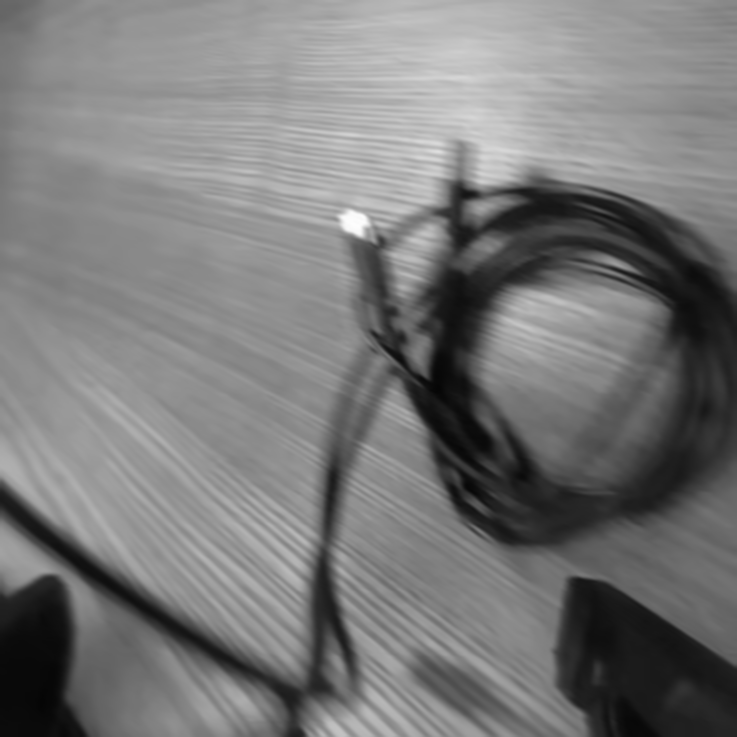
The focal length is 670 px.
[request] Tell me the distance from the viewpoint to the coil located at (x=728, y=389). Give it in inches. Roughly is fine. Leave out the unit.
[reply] 7
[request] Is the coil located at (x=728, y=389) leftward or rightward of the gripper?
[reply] right
